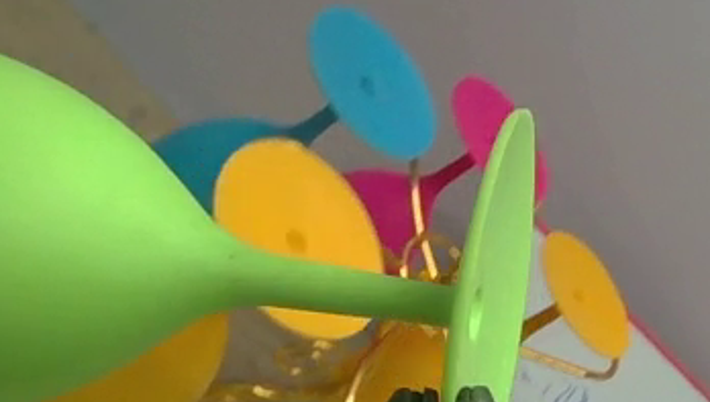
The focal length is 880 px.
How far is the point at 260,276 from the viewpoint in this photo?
0.544 ft

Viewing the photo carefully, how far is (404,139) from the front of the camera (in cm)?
38.9

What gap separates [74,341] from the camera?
0.163 m

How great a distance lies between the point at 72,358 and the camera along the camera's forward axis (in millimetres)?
165

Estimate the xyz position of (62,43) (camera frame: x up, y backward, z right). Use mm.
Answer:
(126, -765, -233)

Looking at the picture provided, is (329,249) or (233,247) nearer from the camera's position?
(233,247)

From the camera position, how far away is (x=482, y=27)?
68.8 centimetres

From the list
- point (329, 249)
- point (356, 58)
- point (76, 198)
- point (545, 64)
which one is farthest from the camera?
point (545, 64)

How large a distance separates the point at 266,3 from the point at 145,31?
0.120 meters

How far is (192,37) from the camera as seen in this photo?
0.784 metres

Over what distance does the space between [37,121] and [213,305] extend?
0.147ft

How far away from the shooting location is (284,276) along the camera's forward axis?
16.5 centimetres

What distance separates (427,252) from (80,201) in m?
0.321

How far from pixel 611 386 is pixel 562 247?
304 mm

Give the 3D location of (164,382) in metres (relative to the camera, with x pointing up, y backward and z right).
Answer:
(-0.071, -0.352, -0.072)

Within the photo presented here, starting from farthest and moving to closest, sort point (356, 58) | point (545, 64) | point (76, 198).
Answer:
1. point (545, 64)
2. point (356, 58)
3. point (76, 198)

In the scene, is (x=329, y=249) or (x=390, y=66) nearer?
(x=329, y=249)

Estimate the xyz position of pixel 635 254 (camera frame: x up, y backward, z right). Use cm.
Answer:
(-4.6, -73.9, 24.5)

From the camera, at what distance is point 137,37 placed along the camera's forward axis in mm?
804

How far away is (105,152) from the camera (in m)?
0.170

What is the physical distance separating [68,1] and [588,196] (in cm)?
46.9

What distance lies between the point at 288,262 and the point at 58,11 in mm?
675
